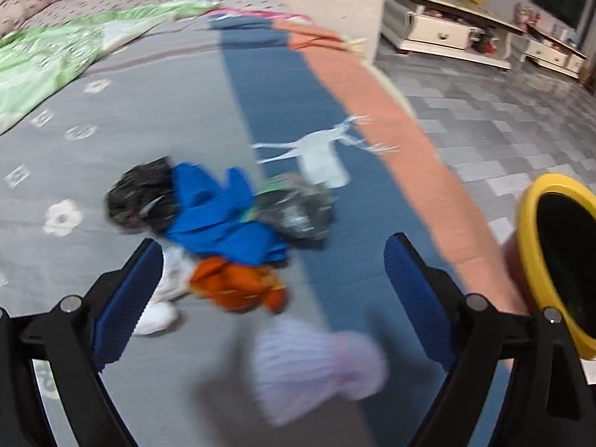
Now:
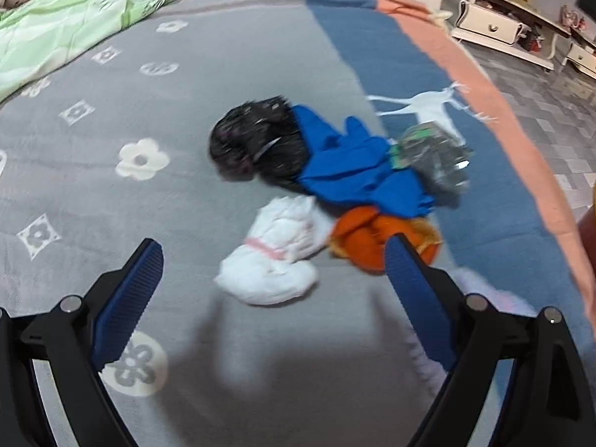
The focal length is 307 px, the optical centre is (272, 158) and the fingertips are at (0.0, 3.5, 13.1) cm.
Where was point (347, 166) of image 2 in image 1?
[202, 222]
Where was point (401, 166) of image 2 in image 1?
[250, 219]
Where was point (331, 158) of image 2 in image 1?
[192, 215]
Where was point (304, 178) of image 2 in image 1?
[172, 233]
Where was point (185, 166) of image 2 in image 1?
[94, 222]
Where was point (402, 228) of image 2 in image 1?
[248, 275]
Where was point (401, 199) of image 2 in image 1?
[248, 250]
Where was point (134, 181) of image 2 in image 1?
[57, 236]
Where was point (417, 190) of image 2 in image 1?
[266, 240]
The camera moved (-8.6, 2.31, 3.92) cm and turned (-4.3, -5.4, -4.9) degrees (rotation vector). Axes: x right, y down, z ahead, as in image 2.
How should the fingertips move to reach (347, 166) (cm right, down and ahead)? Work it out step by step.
Same point in image 1: (202, 222)
Lens distortion: small
Corrected for the turn = (202, 222) rotated by (4.3, 5.4, 4.9) degrees = (228, 193)
Parallax in x = 228 - 347 = -119 px
Pixels from centre = 228 - 272 = -44 px
Depth = (focal length * move right - pixels from centre * move ahead) / parallax = (307 * (-8.6) - (-44) * 3.92) / (-119) = (-2640.2 - (-172.48)) / (-119) = -2467.72 / (-119) = 20.7 cm
Right of the camera = (x - centre x) * depth / focal length = (347 - 272) * 20.7 / 307 = 5.1 cm
Down from the camera = (y - centre y) * depth / focal length = (166 - 158) * 20.7 / 307 = 0.5 cm
Offset = (right, down, depth) - fingertips = (5.1, 0.5, 20.7) - (0.0, 3.5, 13.1) = (5.1, -3.0, 7.6) cm
Would the fingertips close on that exact spot? no
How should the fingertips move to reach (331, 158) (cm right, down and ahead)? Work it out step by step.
Same point in image 1: (192, 215)
Lens distortion: small
Corrected for the turn = (192, 215) rotated by (4.3, 5.4, 4.9) degrees = (219, 185)
Parallax in x = 219 - 331 = -112 px
Pixels from centre = 219 - 272 = -53 px
Depth = (focal length * move right - pixels from centre * move ahead) / parallax = (307 * (-8.6) - (-53) * 3.92) / (-112) = (-2640.2 - (-207.76)) / (-112) = -2432.44 / (-112) = 21.7 cm
Right of the camera = (x - centre x) * depth / focal length = (331 - 272) * 21.7 / 307 = 4.2 cm
Down from the camera = (y - centre y) * depth / focal length = (158 - 158) * 21.7 / 307 = 0.0 cm
Offset = (right, down, depth) - fingertips = (4.2, 0.0, 21.7) - (0.0, 3.5, 13.1) = (4.2, -3.5, 8.6) cm
Would the fingertips close on that exact spot? no
